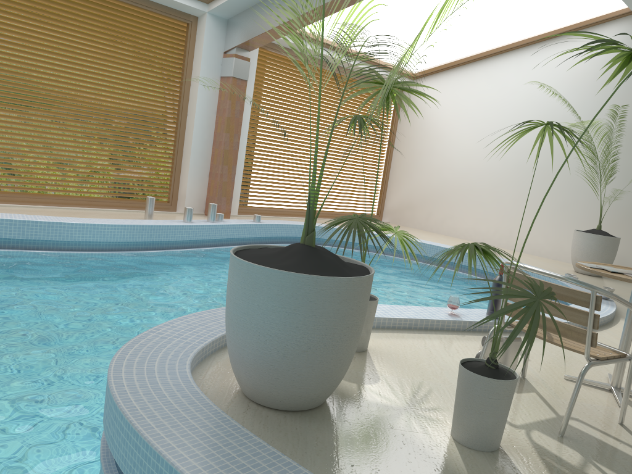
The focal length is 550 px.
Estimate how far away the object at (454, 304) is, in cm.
430.9
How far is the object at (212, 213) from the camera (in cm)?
753.2
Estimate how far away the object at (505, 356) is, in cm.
333.4
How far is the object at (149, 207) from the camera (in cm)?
734.0
